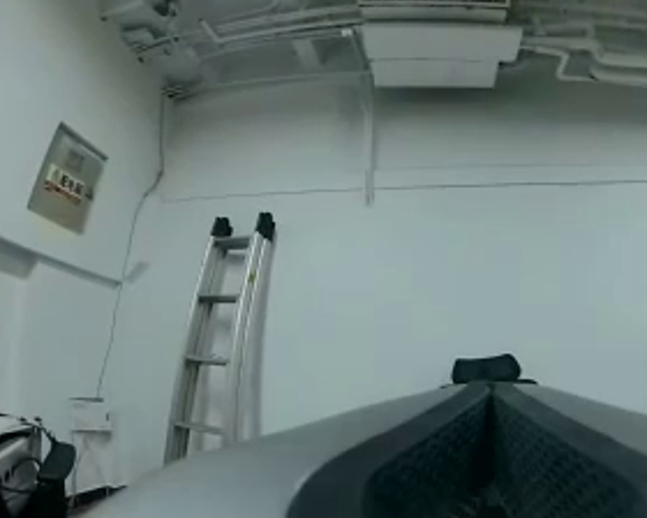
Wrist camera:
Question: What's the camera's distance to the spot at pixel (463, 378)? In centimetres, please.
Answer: It's roughly 598.5 centimetres from the lens.

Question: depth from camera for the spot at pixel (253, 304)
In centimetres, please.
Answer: It's about 855.3 centimetres away.

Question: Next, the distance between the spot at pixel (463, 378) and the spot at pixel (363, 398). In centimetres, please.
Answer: About 224.0 centimetres apart.

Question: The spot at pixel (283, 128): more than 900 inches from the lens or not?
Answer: No

